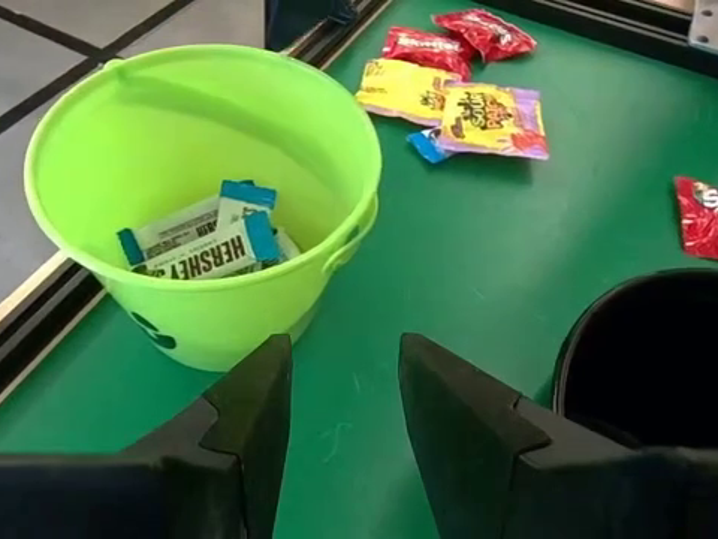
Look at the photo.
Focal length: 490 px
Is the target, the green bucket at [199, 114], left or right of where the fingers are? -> left
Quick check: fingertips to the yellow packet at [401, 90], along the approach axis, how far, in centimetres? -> around 33.4 centimetres
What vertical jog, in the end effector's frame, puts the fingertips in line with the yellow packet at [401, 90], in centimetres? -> up by 6.1 centimetres
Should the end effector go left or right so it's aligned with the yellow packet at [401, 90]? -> right
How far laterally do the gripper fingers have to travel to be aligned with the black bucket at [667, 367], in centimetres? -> right by 14.7 centimetres
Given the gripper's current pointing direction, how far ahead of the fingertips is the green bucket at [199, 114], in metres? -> around 0.172 metres
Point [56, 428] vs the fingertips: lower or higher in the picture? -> lower
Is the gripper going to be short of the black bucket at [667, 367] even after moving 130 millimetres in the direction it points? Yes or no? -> no
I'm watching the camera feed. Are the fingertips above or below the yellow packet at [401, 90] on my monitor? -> below
